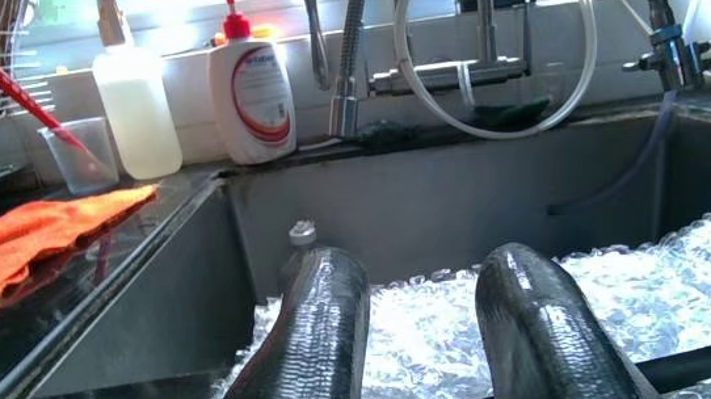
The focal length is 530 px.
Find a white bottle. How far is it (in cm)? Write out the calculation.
Location: (248, 76)
Endpoints: (209, 79), (283, 66)
Span in pixels = √((283 - 209)² + (79 - 66)²) = 75 px
Real span ≈ 8.2 cm
Distance = focal length × real span / span in pixels = 530 × 8.2 / 75 = 57.9 cm
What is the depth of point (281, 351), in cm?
6.7
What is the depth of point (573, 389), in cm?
6.2
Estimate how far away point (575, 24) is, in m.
0.611
